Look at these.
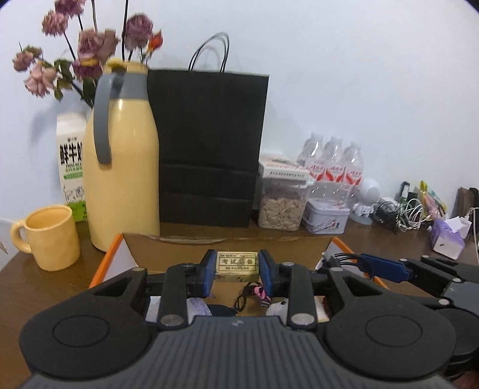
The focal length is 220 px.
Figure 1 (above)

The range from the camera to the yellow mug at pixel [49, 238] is 0.24m.
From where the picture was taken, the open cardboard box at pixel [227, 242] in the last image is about 0.31m away.
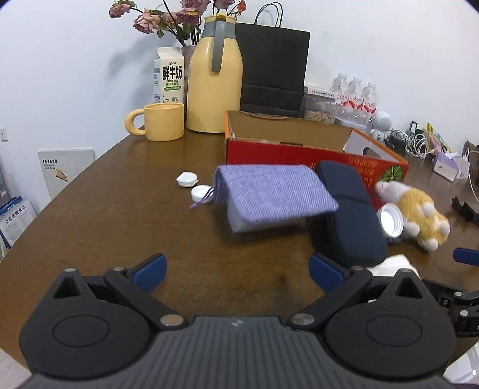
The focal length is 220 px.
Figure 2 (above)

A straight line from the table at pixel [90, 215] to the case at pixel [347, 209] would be 0.30m long.
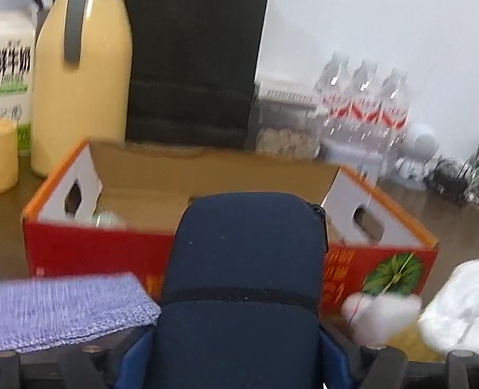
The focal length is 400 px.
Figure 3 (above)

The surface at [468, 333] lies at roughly 0.14m from the camera.
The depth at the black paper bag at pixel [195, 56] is 0.60m.
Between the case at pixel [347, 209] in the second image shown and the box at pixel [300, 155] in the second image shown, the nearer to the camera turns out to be the case.
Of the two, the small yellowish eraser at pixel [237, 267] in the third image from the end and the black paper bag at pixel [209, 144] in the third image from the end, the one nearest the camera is the small yellowish eraser.
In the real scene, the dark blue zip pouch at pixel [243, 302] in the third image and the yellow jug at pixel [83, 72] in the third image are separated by 0.43m, point to point.
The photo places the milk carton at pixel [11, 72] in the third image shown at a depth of 0.52m.
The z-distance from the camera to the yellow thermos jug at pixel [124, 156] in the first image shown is 0.29m.
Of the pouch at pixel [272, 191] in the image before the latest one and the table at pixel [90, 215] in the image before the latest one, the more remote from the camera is the table.
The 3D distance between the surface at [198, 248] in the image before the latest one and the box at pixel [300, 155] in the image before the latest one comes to 0.18m.
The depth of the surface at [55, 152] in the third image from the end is 0.49m.
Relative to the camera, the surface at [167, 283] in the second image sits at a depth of 0.18m.
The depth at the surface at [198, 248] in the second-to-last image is 0.22m.
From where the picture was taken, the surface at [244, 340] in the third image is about 0.12m away.
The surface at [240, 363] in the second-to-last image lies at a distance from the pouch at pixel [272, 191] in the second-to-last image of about 0.16m.
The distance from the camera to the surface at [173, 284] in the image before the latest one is 0.18m.
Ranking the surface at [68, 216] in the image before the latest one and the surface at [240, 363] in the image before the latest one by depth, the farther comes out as the surface at [68, 216] in the image before the latest one.
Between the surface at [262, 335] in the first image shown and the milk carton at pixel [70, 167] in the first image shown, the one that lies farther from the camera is the milk carton at pixel [70, 167] in the first image shown.
